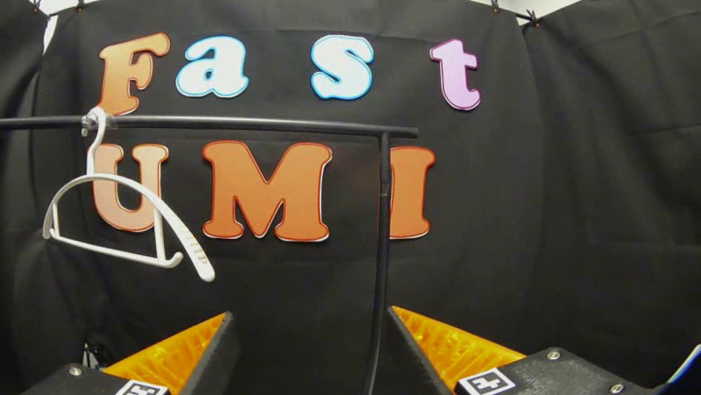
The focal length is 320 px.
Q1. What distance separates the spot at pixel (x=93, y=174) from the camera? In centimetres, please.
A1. 28.2 centimetres.

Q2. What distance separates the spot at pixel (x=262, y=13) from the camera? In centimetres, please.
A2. 91.7 centimetres.

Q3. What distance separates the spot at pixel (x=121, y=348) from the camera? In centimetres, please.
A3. 85.2 centimetres.

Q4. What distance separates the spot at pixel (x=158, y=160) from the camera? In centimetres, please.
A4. 84.6 centimetres.

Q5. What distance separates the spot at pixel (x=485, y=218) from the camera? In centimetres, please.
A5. 103.0 centimetres.

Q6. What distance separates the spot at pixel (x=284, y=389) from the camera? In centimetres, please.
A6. 98.0 centimetres.

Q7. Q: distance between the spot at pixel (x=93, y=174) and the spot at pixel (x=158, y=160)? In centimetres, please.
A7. 64.6 centimetres.

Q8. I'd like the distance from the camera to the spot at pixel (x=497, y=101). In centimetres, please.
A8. 103.6 centimetres.

